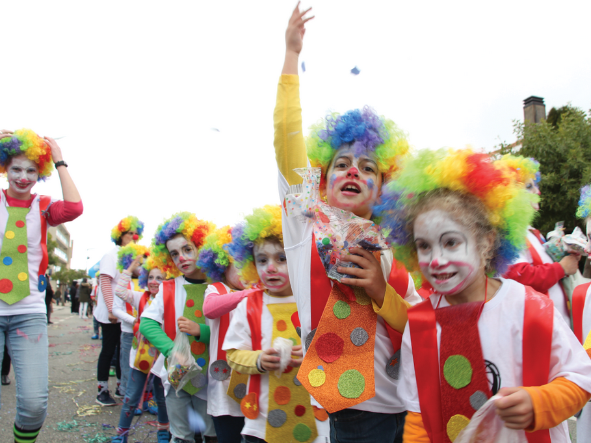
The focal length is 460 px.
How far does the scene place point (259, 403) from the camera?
261 centimetres

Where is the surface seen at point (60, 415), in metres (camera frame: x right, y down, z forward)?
(-2.60, 2.15, 5.19)

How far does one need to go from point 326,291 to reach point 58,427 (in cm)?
416

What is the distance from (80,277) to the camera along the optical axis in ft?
254

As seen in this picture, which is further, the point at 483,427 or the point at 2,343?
the point at 2,343

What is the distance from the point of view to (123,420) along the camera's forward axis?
411cm

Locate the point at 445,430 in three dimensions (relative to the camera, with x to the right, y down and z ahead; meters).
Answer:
(0.52, 0.73, 1.59)

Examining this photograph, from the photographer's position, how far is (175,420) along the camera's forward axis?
3367 mm

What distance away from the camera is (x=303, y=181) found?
2.01 meters

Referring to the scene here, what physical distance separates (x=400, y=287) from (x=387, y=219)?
35cm

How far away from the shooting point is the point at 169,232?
4.23 meters

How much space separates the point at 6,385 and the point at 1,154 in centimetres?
455

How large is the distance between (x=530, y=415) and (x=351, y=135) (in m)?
1.39

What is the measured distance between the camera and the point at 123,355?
5.73m

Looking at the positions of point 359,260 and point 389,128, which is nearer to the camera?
point 359,260

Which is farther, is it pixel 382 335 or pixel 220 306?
pixel 220 306

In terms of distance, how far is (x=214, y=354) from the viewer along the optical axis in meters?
3.36

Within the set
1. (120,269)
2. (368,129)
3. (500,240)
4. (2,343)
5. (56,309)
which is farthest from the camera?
(56,309)

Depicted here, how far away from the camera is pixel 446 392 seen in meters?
1.61

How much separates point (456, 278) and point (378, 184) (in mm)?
683

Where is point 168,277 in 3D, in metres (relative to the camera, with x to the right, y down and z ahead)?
(-1.32, 0.59, 4.86)

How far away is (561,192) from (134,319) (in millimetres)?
12232

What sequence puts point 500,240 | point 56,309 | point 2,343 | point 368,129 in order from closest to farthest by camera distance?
point 500,240, point 368,129, point 2,343, point 56,309
